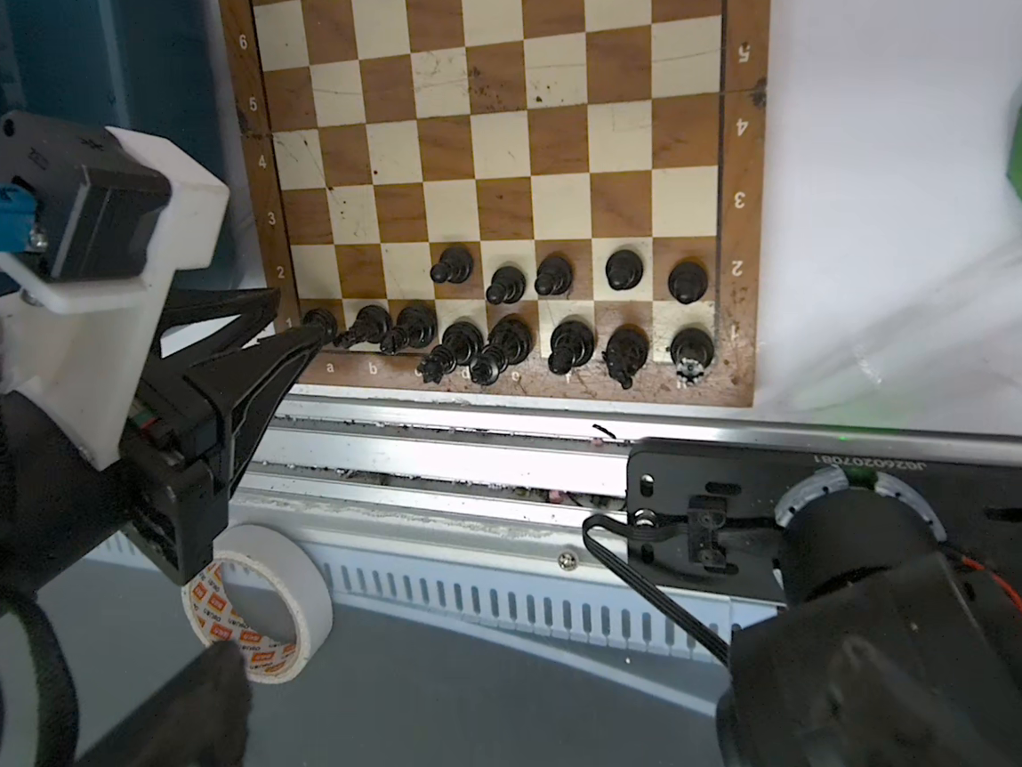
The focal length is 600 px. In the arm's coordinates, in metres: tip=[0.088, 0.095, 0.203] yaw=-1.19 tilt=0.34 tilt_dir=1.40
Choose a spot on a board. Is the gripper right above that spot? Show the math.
Board: at (486, 107)
Going straight down, the gripper lands at: (647, 342)
Gap right in the image ≈ -0.072 m
Gap up in the image ≈ 0.089 m
Image right, in the arm's axes = (cos(yaw), sin(yaw)) = (cos(-1.19), sin(-1.19)) = (0.372, -0.928)
Image up, in the arm's axes = (-sin(yaw), cos(yaw)) = (0.928, 0.372)
Move = gap right * image right + gap up * image up = -0.072 * (0.372, -0.928) + 0.089 * (0.928, 0.372) = (0.056, 0.100) m
Goal = tip + move = (0.088, 0.095) + (0.056, 0.100) = (0.144, 0.195) m
Distance to move = sqrt(0.056^2 + 0.100^2) = 0.115 m
Lined up (within 0.02 m)? 0.115 >= 0.02, so no
